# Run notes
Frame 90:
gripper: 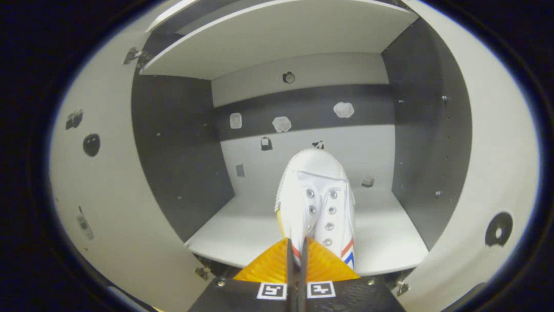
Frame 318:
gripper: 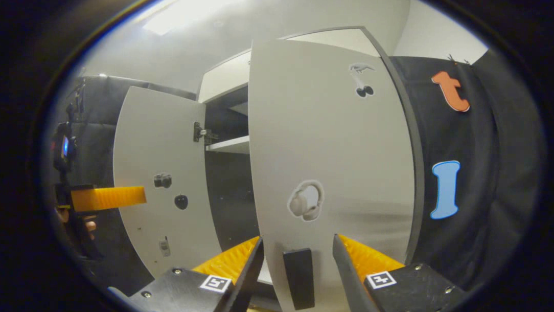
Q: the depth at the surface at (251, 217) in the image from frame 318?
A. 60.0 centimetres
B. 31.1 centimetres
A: A.
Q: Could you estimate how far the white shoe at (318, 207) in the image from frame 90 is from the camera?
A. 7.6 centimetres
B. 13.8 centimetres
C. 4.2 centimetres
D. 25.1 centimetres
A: B.
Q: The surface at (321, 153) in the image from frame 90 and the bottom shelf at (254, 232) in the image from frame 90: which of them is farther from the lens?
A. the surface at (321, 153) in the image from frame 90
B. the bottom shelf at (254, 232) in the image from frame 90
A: B.
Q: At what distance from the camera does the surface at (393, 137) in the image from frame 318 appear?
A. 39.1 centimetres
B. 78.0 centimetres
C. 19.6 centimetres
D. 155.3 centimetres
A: C.
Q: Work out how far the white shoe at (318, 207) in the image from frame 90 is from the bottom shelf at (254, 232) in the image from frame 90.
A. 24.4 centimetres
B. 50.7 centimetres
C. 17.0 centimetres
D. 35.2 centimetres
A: A.
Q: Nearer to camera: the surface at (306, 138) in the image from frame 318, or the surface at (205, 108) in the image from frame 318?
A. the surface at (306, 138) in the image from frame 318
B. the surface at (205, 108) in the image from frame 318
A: A.
